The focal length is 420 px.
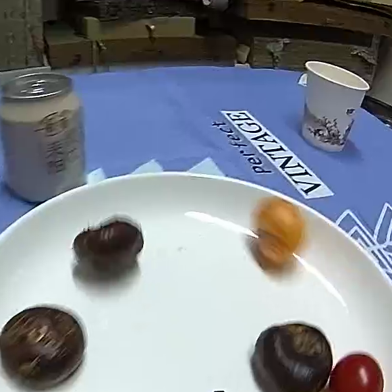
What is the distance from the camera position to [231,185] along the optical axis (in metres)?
0.30

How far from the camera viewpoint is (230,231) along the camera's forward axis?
0.960ft

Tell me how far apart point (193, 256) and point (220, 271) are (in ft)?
0.07

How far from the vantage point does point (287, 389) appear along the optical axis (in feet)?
0.61

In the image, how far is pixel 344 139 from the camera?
45.7 centimetres

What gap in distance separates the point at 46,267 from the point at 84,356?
62 mm

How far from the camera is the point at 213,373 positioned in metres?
0.20

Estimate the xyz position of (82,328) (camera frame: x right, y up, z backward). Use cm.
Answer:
(-5.5, -6.5, -19.2)

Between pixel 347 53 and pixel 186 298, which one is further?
pixel 347 53

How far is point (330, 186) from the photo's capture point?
393 millimetres

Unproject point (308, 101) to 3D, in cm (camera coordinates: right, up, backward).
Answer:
(13.0, 10.8, -45.0)

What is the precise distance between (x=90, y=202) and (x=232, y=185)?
0.10 metres

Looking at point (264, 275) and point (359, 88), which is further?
point (359, 88)

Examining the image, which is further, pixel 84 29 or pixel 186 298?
pixel 84 29

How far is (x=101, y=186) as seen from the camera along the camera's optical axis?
0.27m

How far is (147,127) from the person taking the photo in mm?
430

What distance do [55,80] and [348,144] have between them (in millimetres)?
343

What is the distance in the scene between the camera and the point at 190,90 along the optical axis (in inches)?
21.02

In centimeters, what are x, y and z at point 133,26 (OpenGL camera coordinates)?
(-16.0, 54.2, -124.0)

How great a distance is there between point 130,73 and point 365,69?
1.29 m

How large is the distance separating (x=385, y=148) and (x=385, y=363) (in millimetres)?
346

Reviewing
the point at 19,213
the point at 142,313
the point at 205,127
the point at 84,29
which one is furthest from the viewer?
the point at 84,29

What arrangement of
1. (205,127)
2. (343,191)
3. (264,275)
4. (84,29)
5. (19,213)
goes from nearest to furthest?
(264,275)
(19,213)
(343,191)
(205,127)
(84,29)
